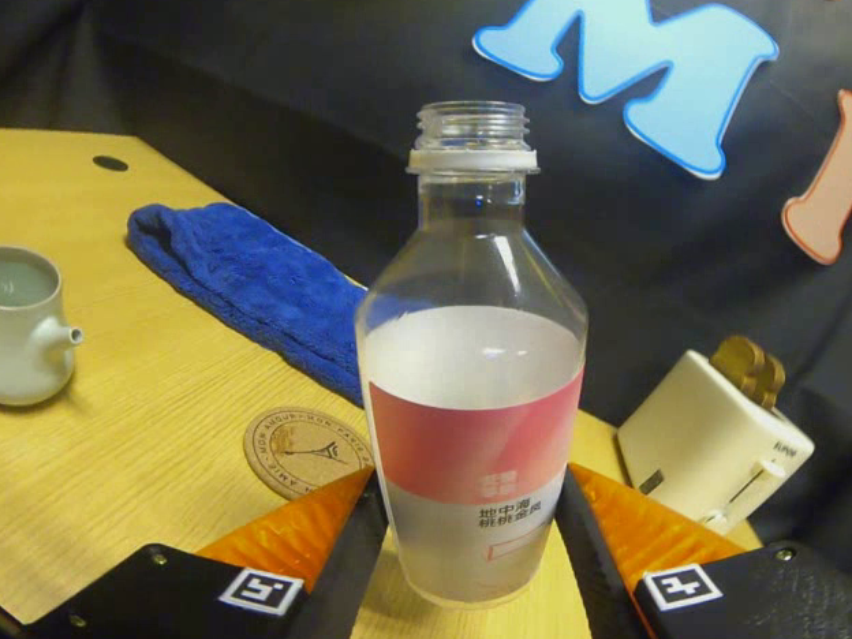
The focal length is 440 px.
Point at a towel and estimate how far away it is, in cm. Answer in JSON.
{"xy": [236, 265], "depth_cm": 35.4}
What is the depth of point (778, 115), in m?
0.447
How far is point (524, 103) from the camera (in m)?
0.492
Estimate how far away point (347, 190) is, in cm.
54.5
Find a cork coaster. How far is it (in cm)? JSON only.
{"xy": [309, 449], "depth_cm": 22.7}
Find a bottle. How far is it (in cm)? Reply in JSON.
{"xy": [473, 310], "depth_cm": 9.0}
